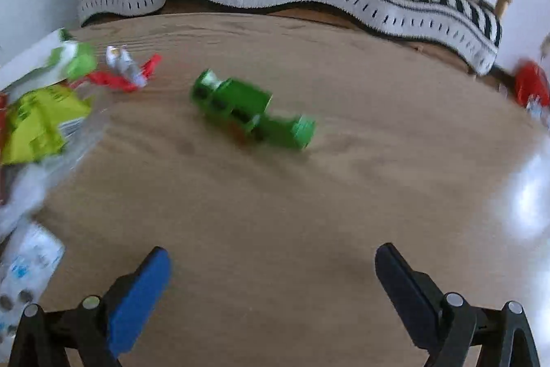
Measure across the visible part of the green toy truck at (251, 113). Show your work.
Real span: about 2.5 cm
Edges: (242, 132), (263, 90)
Apparent span = sqrt((263 - 242)^2 + (132 - 90)^2) = 47 px
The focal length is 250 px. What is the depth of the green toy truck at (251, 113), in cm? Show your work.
Distance = focal length * real span / apparent span = 250 * 2.5 / 47 = 13.3 cm
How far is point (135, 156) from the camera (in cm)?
14.7
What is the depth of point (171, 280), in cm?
10.9
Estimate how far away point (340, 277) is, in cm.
11.4
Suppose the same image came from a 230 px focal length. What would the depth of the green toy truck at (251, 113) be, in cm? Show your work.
Distance = focal length * real span / apparent span = 230 * 2.5 / 47 = 12.2 cm
